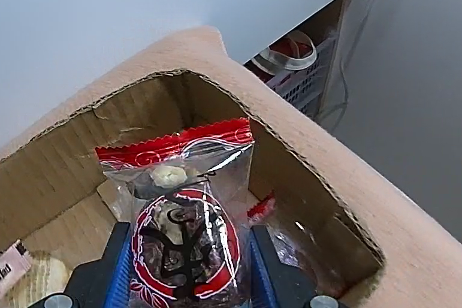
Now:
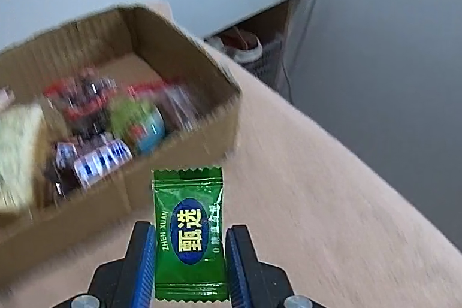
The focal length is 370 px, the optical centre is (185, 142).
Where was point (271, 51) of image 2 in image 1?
[323, 51]
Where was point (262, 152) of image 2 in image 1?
[382, 293]
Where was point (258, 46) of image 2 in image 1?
[311, 50]
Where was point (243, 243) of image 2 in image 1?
on the gripper
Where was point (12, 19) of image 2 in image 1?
[1, 87]
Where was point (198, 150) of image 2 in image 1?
out of view
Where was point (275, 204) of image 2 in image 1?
out of view
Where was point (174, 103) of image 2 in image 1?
hidden
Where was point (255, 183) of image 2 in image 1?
out of view
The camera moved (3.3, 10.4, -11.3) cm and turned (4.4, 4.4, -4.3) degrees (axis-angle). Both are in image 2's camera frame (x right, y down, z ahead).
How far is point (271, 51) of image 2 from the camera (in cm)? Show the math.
Match in image 1: (323, 51)
Lens distortion: too large to triangulate
Estimated depth ≈ 83.0 cm
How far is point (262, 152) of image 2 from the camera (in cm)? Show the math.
Match in image 1: (382, 293)
Lens distortion: too large to triangulate
Estimated depth ≈ 29.8 cm
